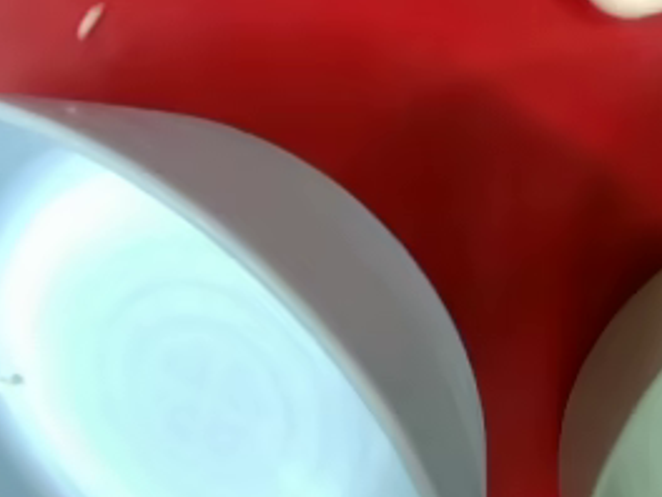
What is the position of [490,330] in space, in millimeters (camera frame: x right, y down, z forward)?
(33, 17, 164)

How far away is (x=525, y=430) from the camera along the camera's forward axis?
17.1cm

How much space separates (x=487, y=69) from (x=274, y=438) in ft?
0.25

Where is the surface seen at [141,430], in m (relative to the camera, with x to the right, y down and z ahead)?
(-0.034, 0.034, 0.156)

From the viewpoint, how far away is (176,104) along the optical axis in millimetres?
150

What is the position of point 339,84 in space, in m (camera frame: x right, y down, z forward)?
(0.002, -0.029, 0.151)

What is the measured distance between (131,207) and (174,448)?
0.151ft

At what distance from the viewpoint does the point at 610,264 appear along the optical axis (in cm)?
16.2

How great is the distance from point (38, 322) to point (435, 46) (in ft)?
0.28

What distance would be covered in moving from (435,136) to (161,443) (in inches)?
2.99

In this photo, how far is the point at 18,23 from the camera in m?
0.15

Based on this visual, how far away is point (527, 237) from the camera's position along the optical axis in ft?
0.52

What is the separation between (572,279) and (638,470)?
0.05 metres

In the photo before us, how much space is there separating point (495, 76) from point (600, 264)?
0.04 metres

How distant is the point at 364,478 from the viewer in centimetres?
13.5

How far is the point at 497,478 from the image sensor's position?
0.568 feet

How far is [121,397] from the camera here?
155 millimetres

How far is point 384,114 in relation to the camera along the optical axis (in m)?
0.15
